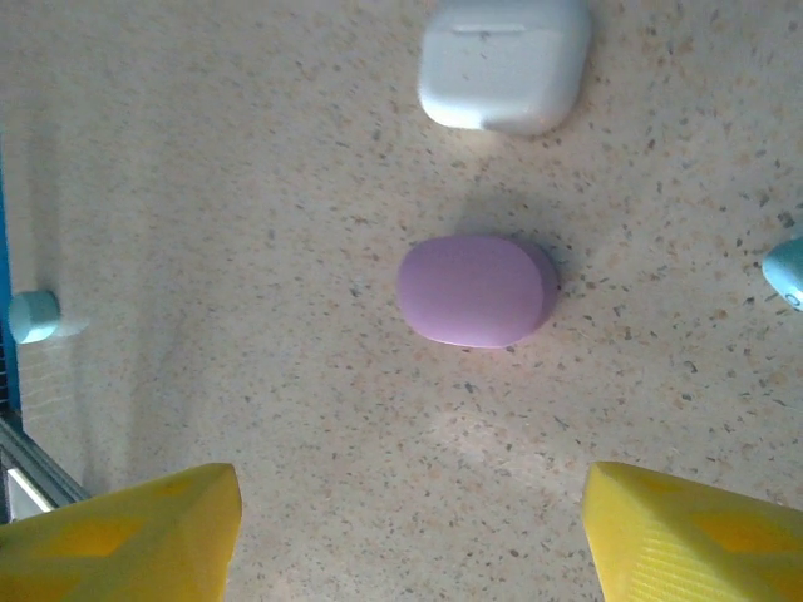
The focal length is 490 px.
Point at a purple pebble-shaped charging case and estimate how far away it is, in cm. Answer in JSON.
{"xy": [477, 291], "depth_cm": 17.4}
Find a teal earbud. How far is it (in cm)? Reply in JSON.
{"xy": [35, 315], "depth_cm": 42.9}
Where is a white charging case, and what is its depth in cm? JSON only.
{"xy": [505, 62], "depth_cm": 16.0}
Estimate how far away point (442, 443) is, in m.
0.224
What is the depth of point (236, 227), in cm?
28.3
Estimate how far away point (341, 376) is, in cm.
25.4
